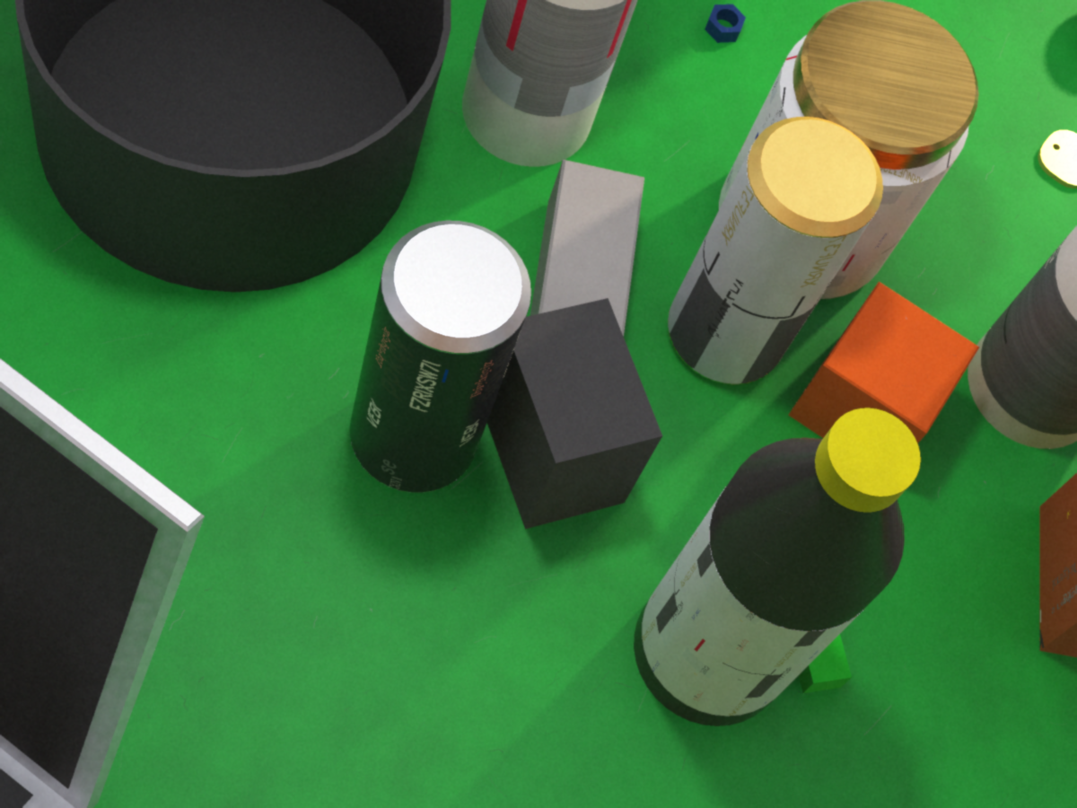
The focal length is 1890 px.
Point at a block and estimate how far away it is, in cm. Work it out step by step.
Pixel: (589, 240)
Opposite edges: (542, 240), (634, 254)
Span in pixels = √((634 - 542)² + (254 - 240)²) = 93 px
Actual span ≈ 3.9 cm
Depth = focal length · actual span / span in pixels = 1890 · 3.9 / 93 = 79.3 cm
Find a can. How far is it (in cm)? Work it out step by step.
Pixel: (436, 353)
Opposite edges: (369, 334), (502, 379)
Span in pixels = √((502 - 369)² + (379 - 334)²) = 140 px
Actual span ≈ 5.1 cm
Depth = focal length · actual span / span in pixels = 1890 · 5.1 / 140 = 68.8 cm
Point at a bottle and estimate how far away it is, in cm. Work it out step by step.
Pixel: (777, 568)
Opposite edges: (717, 498), (845, 627)
Span in pixels = √((845 - 717)² + (627 - 498)²) = 182 px
Actual span ≈ 6.2 cm
Depth = focal length · actual span / span in pixels = 1890 · 6.2 / 182 = 64.4 cm
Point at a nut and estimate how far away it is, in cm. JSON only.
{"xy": [729, 16], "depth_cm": 89.9}
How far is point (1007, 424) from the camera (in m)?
0.823
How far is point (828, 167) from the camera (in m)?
0.710
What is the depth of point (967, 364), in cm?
78.3
